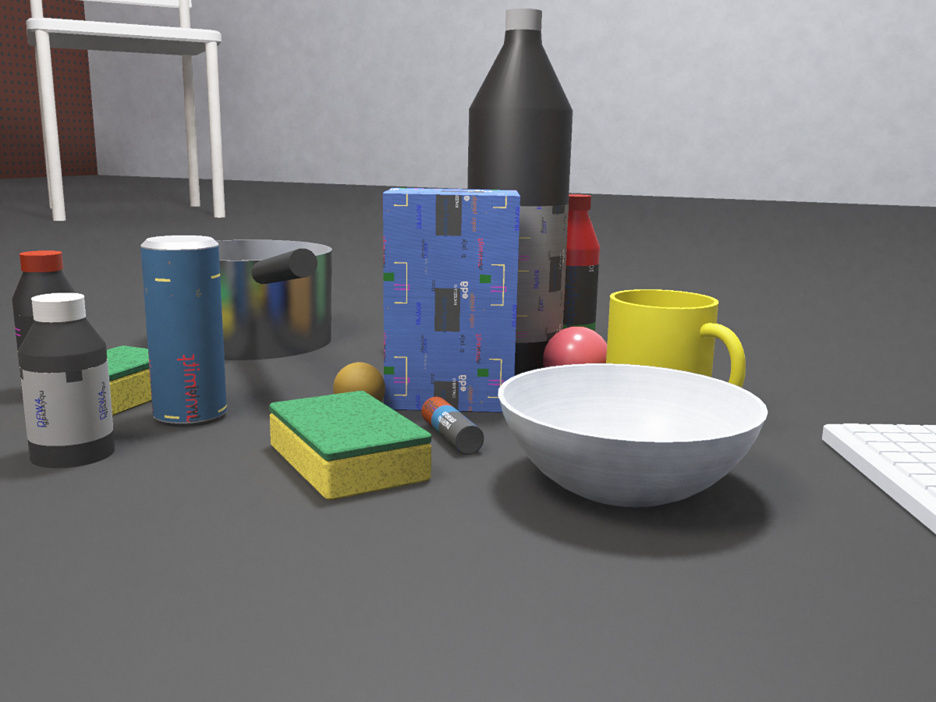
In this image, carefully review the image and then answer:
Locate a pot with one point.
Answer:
[274,306]

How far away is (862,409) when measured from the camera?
69.8 centimetres

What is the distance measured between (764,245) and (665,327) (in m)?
1.338

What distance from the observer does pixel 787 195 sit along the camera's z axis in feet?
11.044

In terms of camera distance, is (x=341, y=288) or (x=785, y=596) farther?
(x=341, y=288)

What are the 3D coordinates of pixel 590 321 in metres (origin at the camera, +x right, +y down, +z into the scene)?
(0.118, -0.028, 0.824)

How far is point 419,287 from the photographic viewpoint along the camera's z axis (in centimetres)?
64.8

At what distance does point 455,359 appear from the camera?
66.0 cm

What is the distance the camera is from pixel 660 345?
62.4cm

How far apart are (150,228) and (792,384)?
1.580m

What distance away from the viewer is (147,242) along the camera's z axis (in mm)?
598

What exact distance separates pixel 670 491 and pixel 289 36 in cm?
384.5

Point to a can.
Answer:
[184,329]

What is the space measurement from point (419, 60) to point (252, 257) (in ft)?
9.849

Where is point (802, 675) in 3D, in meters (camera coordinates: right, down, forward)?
(0.135, 0.130, 0.345)

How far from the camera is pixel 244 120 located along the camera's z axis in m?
4.054

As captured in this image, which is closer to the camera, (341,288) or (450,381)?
(450,381)

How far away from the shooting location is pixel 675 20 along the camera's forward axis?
3356 millimetres

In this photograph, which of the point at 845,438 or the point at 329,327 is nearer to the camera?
the point at 845,438
